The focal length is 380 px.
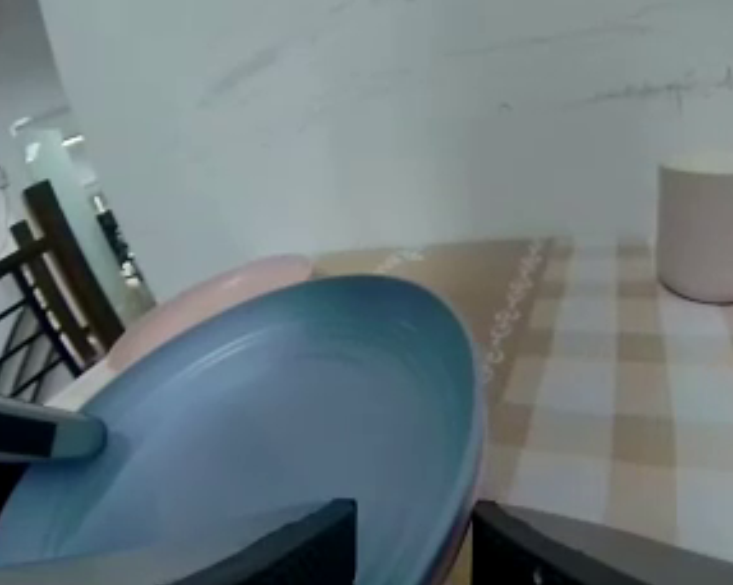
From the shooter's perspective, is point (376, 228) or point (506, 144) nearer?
point (506, 144)

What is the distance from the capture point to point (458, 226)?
43.6cm

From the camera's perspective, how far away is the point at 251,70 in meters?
0.49

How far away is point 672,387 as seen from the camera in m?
0.16

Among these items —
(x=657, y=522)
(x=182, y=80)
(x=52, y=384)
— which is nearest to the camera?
(x=657, y=522)

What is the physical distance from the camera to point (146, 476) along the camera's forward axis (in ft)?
0.59

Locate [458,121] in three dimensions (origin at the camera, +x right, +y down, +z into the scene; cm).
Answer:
(9.3, -18.0, 37.9)

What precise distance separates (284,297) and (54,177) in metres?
5.00

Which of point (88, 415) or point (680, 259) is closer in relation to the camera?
point (88, 415)

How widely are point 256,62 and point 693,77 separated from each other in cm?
50.5

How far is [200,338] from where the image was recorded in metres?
0.23

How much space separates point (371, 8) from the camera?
0.37 meters

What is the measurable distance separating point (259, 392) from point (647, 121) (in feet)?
1.23

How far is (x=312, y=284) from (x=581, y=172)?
0.28 meters

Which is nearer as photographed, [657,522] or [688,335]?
[657,522]

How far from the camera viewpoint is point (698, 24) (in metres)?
0.21

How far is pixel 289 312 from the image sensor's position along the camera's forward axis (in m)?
0.22

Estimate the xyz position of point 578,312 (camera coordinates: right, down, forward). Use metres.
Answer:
(0.150, 0.013, 0.250)

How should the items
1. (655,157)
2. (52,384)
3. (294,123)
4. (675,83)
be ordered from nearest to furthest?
(675,83) → (655,157) → (294,123) → (52,384)

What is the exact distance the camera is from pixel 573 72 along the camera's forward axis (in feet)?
0.97

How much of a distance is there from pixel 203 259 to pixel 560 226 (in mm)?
699

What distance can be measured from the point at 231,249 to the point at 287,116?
306 mm

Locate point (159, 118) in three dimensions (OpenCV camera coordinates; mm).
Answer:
(-392, -327, 663)
